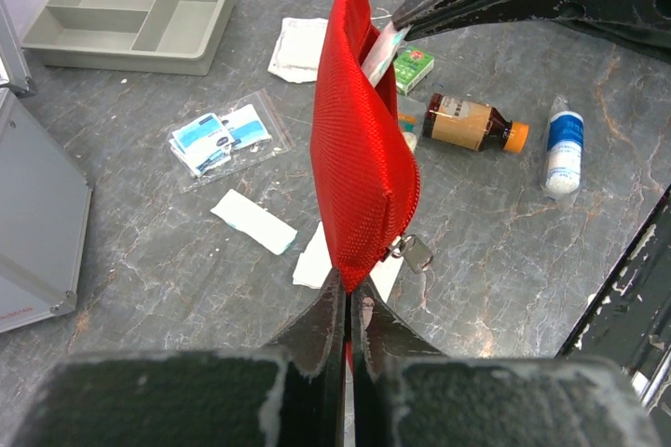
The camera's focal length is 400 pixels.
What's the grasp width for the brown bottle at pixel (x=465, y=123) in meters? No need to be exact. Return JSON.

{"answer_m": 0.04}

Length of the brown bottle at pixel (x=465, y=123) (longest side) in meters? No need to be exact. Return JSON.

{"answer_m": 0.10}

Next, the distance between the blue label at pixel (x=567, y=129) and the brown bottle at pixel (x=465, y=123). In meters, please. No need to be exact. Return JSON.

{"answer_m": 0.10}

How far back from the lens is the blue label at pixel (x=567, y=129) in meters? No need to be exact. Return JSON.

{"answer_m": 0.39}

